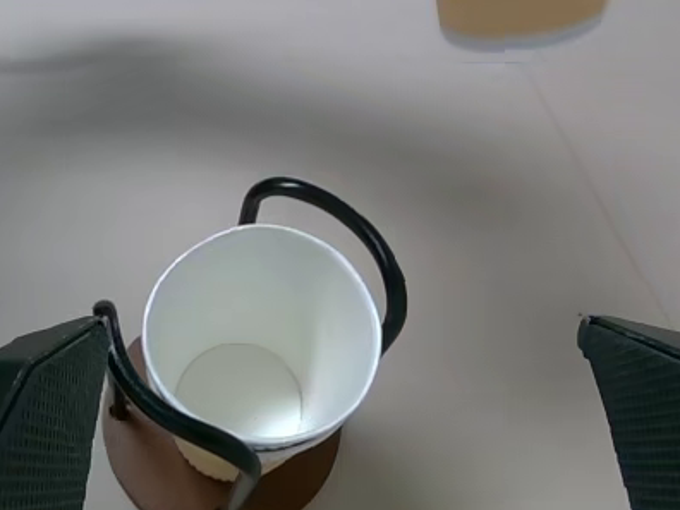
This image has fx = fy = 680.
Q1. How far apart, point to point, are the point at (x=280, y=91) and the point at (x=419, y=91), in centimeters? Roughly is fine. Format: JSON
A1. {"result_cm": 9}

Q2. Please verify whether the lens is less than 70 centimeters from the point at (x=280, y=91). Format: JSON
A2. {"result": true}

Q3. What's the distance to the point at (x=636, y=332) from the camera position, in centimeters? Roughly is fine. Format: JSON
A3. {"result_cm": 10}

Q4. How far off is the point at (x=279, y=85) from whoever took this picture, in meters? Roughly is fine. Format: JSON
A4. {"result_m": 0.40}

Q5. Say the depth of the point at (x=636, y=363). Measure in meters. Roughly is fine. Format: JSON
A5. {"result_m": 0.09}

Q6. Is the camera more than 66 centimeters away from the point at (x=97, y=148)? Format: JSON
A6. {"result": false}

